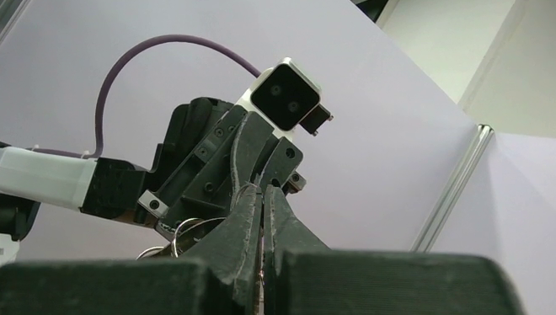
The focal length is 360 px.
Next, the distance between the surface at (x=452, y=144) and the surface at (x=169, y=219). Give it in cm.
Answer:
Around 93 cm.
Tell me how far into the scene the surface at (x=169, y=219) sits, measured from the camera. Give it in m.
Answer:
About 0.22 m from the camera.
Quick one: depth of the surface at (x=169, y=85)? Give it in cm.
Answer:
Estimated at 65 cm.
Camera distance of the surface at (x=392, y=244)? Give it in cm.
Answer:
Looks like 94 cm.
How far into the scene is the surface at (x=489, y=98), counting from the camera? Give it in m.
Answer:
About 1.45 m.
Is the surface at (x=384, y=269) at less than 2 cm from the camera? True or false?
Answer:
False
